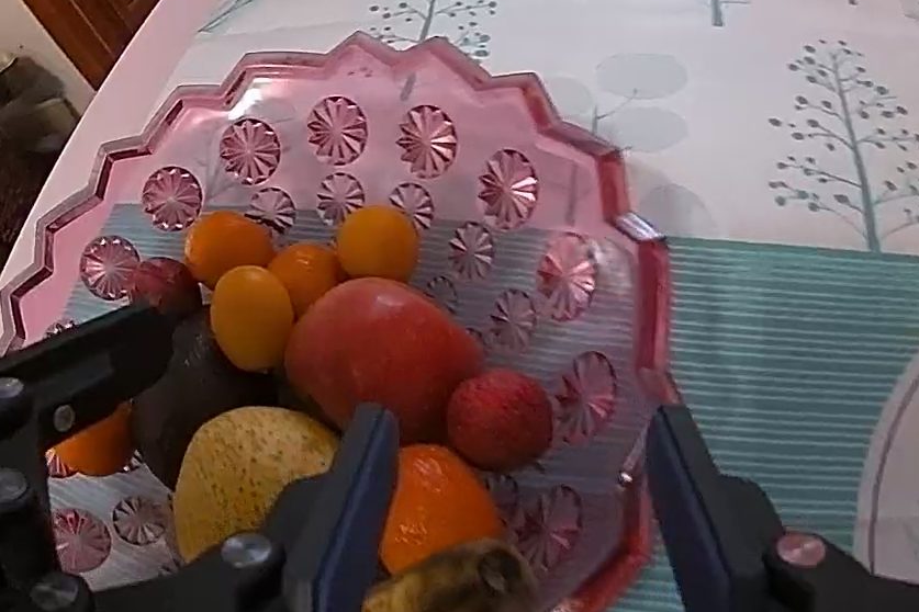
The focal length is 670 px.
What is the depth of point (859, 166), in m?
0.277
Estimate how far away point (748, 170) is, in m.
0.285
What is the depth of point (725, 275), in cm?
26.2
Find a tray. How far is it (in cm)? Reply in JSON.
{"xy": [635, 261], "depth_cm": 19.4}
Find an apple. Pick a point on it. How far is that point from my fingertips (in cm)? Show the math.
Where the fingertips would meet: pixel (526, 430), depth ≈ 12.9 cm
Apple: pixel (382, 359), depth ≈ 19.9 cm
Ahead = object depth - fingertip depth = 19.9 - 12.9 = 7.0 cm
Right of the fingertips ≈ -4.3 cm
Down from the fingertips ≈ -0.2 cm
Total distance = sqrt(ahead^2 + right^2 + down^2) = sqrt(7.0^2 + (-4.3)^2 + (-0.2)^2) = 8.2 cm
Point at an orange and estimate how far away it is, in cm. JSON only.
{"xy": [434, 503], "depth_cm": 17.1}
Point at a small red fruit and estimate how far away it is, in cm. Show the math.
Position in the image: (500, 419)
Edges: (446, 421), (553, 421)
Span in the image = 553 - 446 = 107 px
True span ≈ 3.2 cm
Depth = focal length * true span / span in the image = 670 * 3.2 / 107 = 20.0 cm
